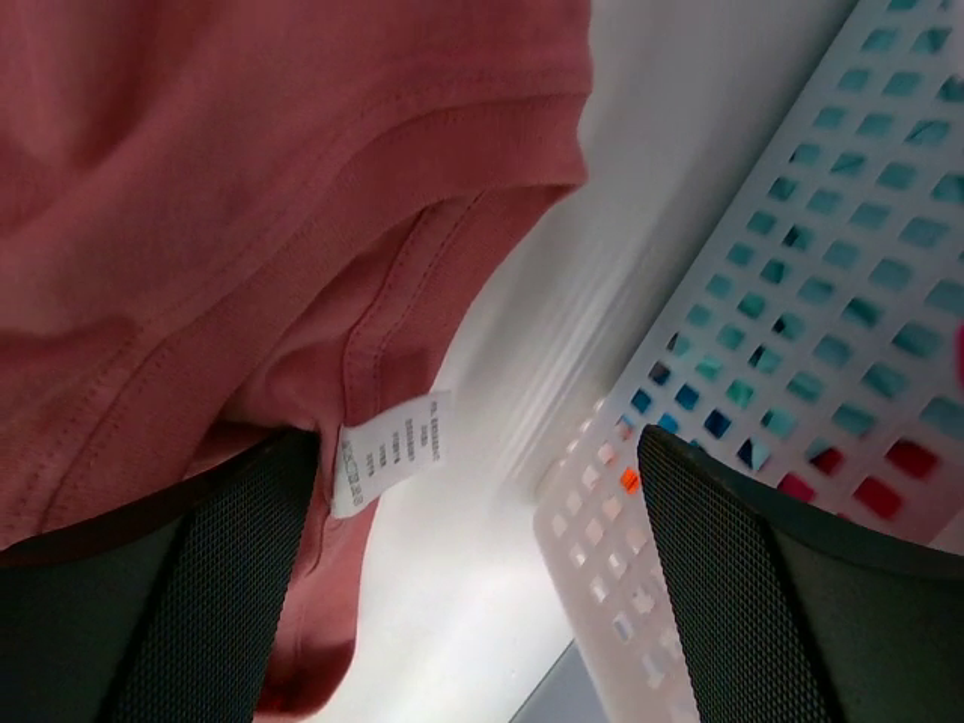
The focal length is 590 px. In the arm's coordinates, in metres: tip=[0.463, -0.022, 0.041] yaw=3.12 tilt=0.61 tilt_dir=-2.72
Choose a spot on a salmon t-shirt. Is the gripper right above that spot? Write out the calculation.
Salmon t-shirt: at (262, 199)
Spot straight below the gripper: (432, 386)
Gap right in the picture ≈ -0.037 m
Gap up in the picture ≈ 0.065 m
Picture right, in the arm's axes = (cos(yaw), sin(yaw)) = (cos(3.12), sin(3.12)) = (-1.000, 0.022)
Picture up, in the arm's axes = (-sin(yaw), cos(yaw)) = (-0.022, -1.000)
Move = gap right × picture right + gap up × picture up = -0.037 × (-1.000, 0.022) + 0.065 × (-0.022, -1.000) = (0.036, -0.066) m
Target = tip + move = (0.463, -0.022) + (0.036, -0.066) = (0.499, -0.088) m
Length of the move = √(0.036² + (-0.066)²) = 0.075 m
Lined up (within 0.02 m)? 0.075 ≥ 0.02, so no
